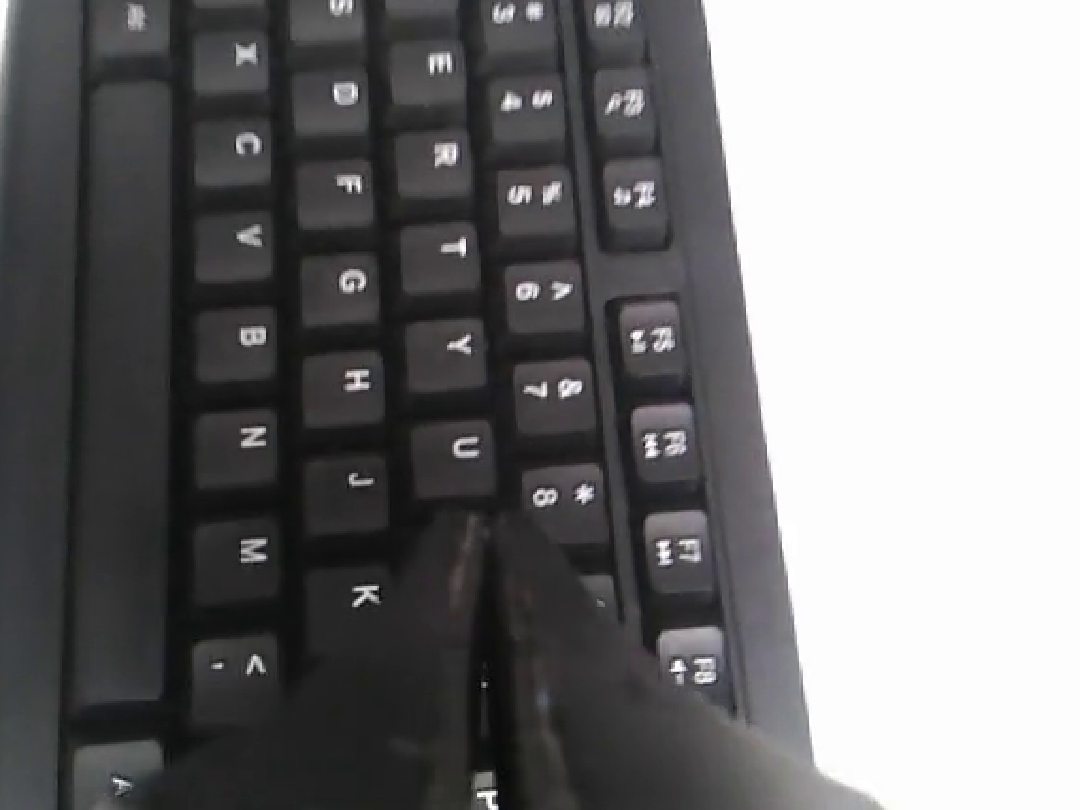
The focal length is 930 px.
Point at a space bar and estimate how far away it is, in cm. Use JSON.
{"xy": [119, 554], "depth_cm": 16.1}
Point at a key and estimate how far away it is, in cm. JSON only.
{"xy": [236, 669], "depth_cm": 15.5}
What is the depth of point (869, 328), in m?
0.192
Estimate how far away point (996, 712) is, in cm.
17.4
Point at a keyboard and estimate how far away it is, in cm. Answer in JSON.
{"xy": [360, 253], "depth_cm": 17.5}
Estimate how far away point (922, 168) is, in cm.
20.1
